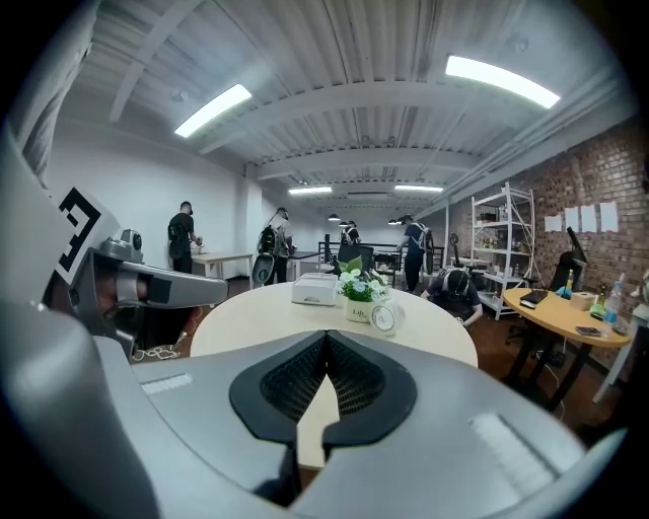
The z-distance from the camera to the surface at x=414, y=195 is 4.24 m.
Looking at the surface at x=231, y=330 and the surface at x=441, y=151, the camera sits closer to the surface at x=231, y=330.
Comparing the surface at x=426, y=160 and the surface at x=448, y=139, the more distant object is the surface at x=426, y=160.
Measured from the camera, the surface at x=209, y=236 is 2.65 m away.
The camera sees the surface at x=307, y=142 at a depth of 2.58 m.
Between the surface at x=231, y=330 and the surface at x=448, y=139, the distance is 3.64 m.
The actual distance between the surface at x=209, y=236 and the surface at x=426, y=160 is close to 4.58 m.
